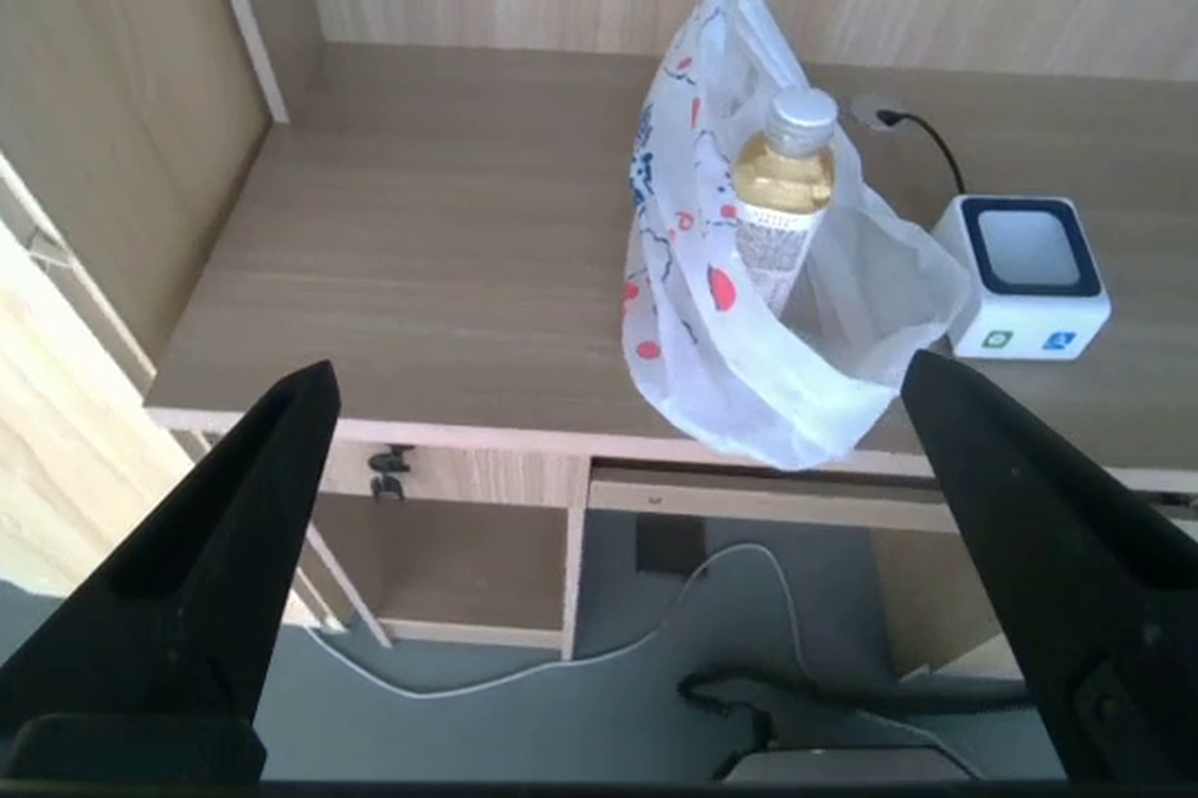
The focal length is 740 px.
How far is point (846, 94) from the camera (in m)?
0.694
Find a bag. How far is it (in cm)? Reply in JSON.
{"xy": [779, 389], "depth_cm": 42.5}
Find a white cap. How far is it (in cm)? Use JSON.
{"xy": [804, 111], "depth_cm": 40.1}
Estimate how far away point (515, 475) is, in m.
0.559
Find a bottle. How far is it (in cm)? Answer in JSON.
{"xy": [784, 174], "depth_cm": 42.1}
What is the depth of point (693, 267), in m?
0.446
